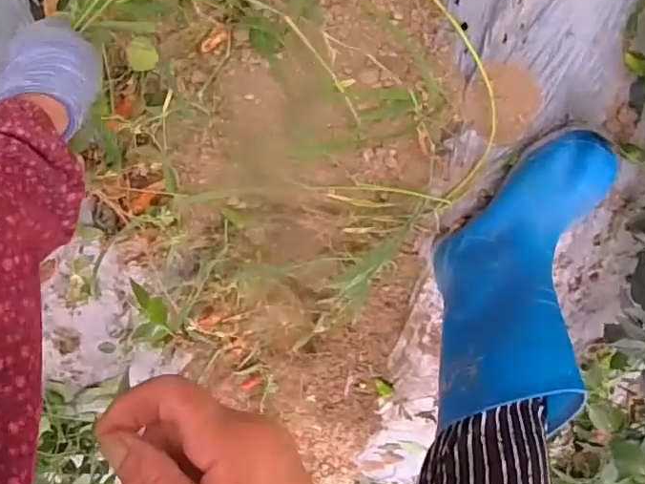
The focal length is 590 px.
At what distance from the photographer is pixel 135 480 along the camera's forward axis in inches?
8.11

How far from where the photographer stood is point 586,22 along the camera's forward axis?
1.399 feet

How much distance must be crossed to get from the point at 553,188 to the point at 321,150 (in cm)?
21.6

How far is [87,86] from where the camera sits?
0.36 m

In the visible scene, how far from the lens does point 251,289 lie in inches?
31.01

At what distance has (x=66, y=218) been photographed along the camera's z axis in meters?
0.32

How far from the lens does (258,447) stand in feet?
0.68

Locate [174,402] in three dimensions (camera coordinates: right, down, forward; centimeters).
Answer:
(-5.7, 6.1, 21.5)

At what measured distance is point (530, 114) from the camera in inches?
19.58

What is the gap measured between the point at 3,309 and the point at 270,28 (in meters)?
0.35

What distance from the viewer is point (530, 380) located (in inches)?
16.98

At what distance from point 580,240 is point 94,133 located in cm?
51.0

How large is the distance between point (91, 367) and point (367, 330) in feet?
1.20

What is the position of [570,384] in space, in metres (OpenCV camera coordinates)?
(0.193, 0.103, 0.415)

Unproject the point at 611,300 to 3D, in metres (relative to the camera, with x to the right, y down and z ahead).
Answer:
(0.372, 0.062, 0.687)

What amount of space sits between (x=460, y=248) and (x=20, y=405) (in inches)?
16.98

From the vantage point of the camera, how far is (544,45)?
17.69 inches
